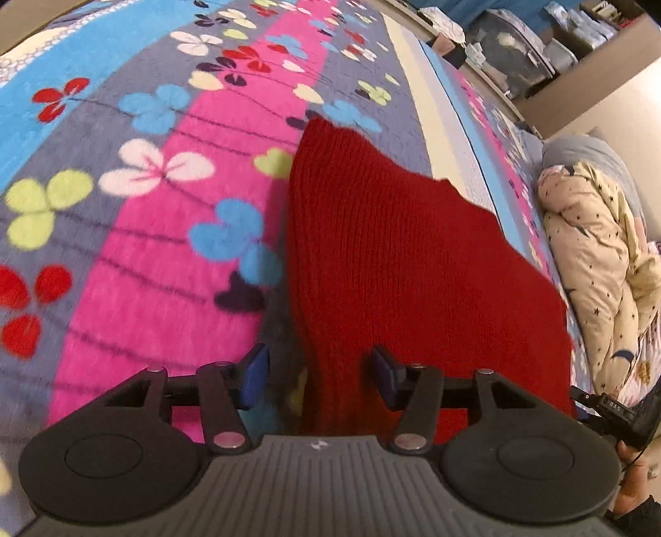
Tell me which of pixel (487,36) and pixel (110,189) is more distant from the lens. Pixel (487,36)
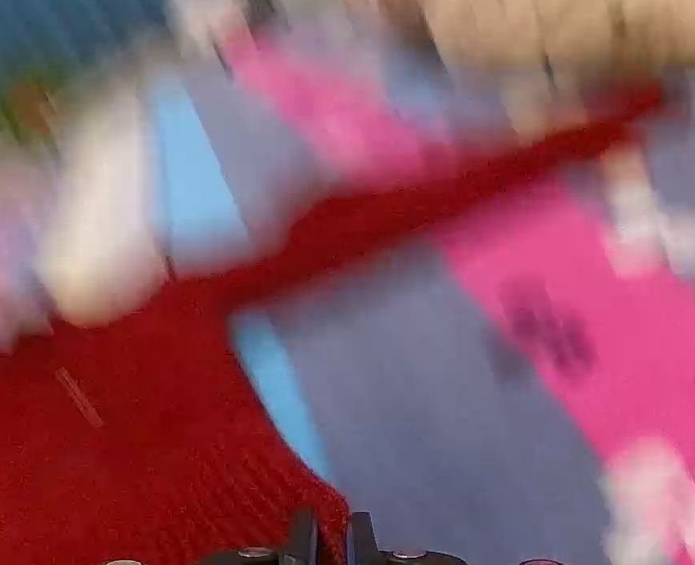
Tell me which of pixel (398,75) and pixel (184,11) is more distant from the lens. Pixel (184,11)
